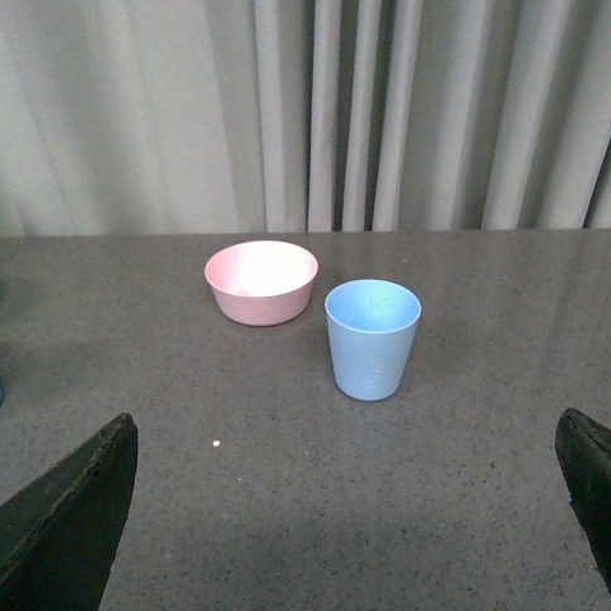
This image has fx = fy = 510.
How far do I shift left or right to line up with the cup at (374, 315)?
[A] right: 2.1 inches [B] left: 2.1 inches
A
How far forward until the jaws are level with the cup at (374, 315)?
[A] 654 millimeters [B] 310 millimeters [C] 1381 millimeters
B
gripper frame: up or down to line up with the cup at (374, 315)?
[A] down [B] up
A
